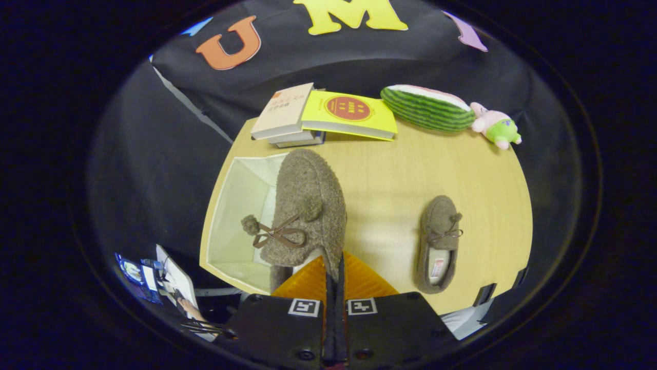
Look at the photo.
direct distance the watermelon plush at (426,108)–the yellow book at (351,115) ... 21.5 cm
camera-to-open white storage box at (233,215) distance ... 33.9 cm
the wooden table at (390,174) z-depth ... 41.5 cm
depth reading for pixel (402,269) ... 30.4 cm
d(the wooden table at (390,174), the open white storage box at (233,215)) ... 40.1 cm
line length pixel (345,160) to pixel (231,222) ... 34.7 cm
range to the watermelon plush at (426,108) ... 35.5 cm
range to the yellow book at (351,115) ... 42.8 cm
